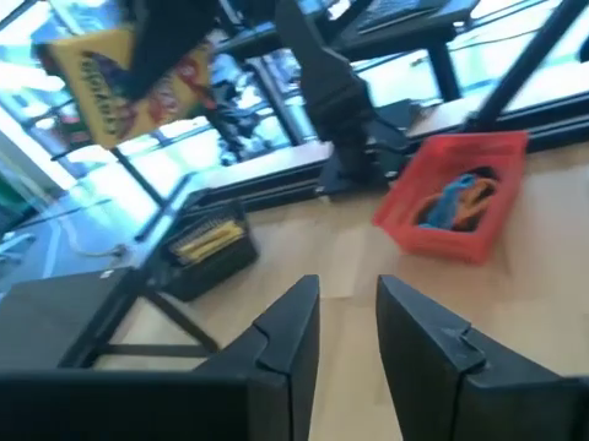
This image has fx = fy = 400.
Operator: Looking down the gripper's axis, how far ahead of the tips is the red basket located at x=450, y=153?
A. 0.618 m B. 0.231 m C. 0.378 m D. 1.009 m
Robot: C. 0.378 m
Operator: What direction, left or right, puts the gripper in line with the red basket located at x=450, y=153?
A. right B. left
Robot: A. right
